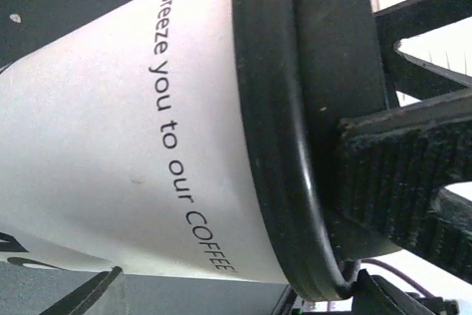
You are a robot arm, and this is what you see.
Query: If someone looked at this image through the back of the sheet, on which side of the black lid at 306,106 would they see the takeout coffee at 118,127, right or left?
Result: Right.
Query: Of the takeout coffee at 118,127 or the black lid at 306,106, which one would someone be wrong to call the one on the right in this photo?
Result: The takeout coffee.
